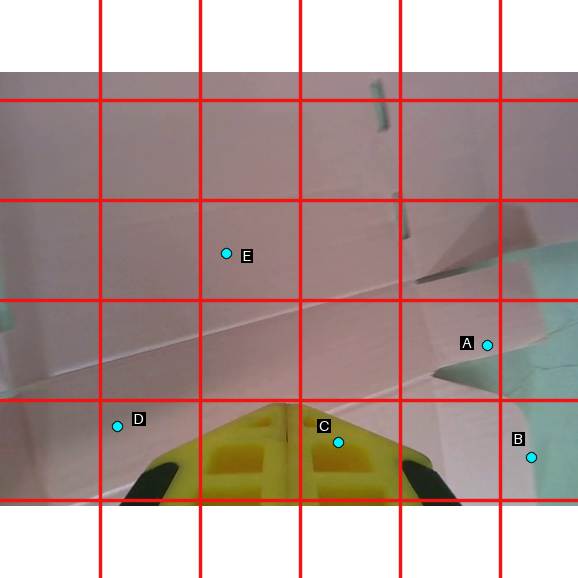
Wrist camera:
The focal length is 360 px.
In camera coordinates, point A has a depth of 16.5 centimetres.
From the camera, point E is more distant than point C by 5.7 centimetres.
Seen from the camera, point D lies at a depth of 11.7 centimetres.
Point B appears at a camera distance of 17.5 centimetres.
